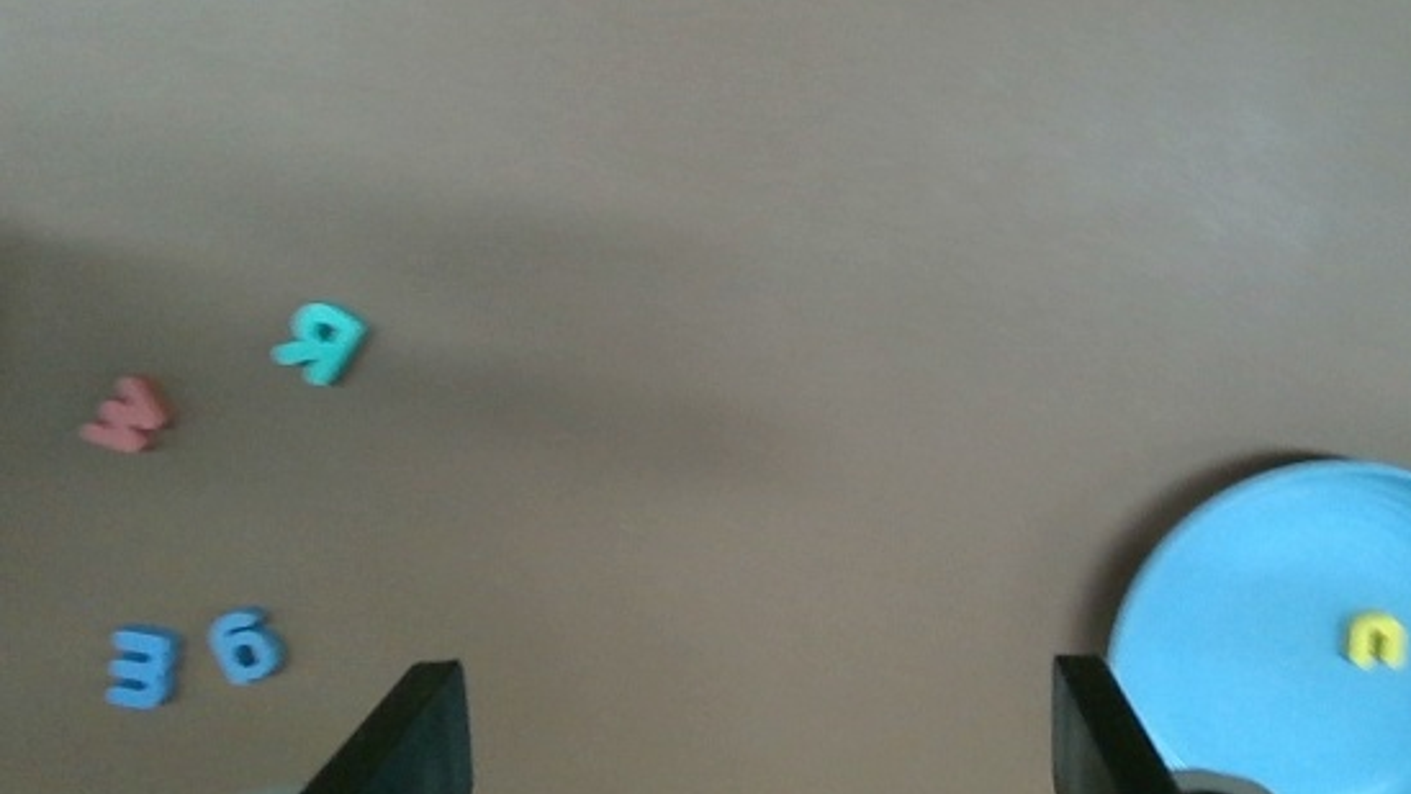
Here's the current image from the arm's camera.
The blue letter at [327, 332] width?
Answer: Something like 3.0 centimetres.
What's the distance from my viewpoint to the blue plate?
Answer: Roughly 45.6 centimetres from the viewpoint.
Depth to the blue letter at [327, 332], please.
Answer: About 43.9 centimetres.
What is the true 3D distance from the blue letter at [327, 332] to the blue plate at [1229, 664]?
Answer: That's roughly 43.6 centimetres.
